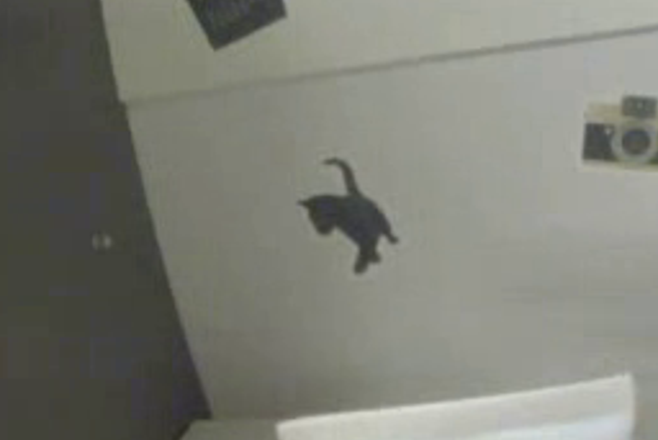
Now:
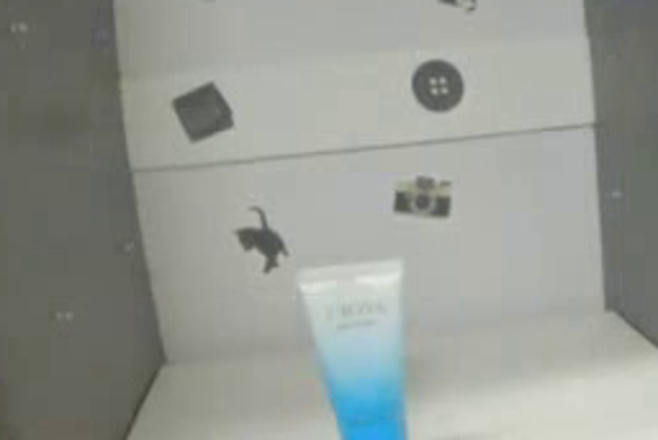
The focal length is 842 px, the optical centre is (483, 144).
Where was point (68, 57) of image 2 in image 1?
out of view
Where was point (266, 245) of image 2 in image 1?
[356, 225]
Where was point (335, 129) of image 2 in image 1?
[470, 13]
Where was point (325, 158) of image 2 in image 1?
[454, 65]
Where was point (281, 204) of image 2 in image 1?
[380, 153]
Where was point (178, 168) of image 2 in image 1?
[197, 94]
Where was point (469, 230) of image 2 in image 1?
out of view
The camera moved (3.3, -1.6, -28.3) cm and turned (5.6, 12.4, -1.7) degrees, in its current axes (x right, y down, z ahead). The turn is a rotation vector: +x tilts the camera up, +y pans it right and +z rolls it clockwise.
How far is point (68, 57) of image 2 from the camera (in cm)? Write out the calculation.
Same point in image 1: out of view, so can't triangulate
Estimated depth ≈ 46.4 cm
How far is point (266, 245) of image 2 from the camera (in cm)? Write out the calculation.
Same point in image 1: (356, 225)
Lens distortion: too large to triangulate
Estimated depth ≈ 61.6 cm
